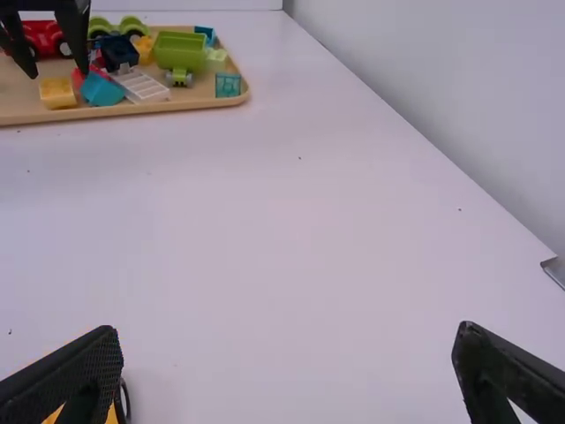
- From the wrist camera's view, if the gripper slides left, is it moving toward or away from the yellow block at pixel (x=56, y=90)?
- toward
- Scanning the image from left to right, is the yellow block at pixel (x=56, y=90) passed before the teal block at pixel (x=228, y=83)?
- yes
